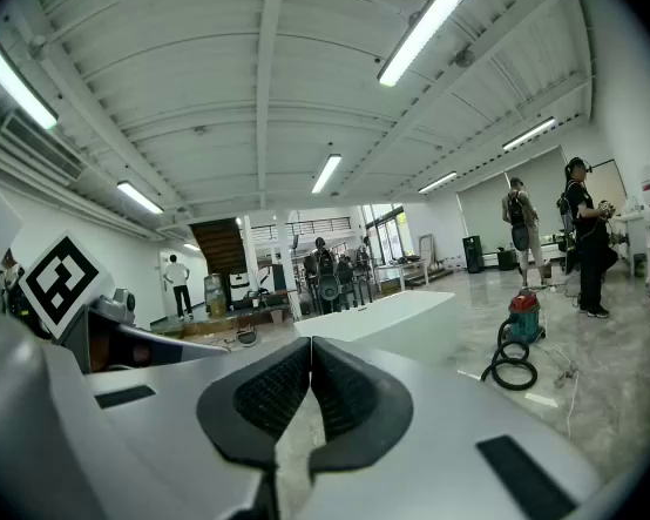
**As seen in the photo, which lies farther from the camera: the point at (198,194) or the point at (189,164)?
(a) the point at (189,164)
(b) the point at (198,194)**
b

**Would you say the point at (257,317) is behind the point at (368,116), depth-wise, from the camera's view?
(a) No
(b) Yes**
b

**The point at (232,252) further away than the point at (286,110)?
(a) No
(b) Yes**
b

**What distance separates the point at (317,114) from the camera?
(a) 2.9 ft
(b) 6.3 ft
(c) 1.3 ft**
b

